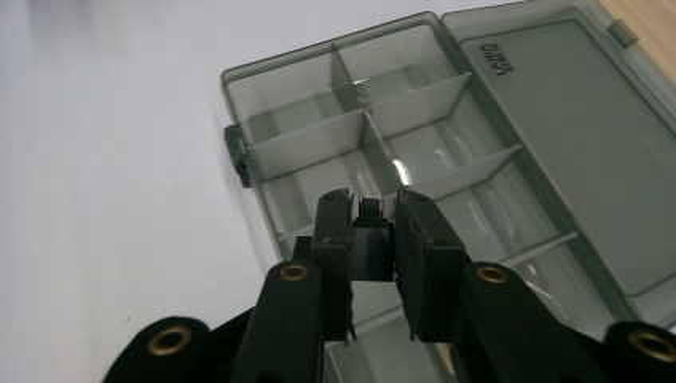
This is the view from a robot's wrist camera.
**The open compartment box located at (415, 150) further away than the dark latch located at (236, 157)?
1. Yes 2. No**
1

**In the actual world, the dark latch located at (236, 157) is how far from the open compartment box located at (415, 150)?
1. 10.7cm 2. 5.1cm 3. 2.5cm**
1

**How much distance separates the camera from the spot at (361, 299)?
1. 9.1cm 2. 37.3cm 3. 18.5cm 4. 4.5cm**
3

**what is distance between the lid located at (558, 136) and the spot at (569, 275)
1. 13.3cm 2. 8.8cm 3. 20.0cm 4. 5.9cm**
2

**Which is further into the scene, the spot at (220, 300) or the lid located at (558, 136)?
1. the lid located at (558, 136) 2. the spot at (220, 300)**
1

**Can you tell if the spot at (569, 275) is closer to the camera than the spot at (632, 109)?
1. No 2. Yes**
2

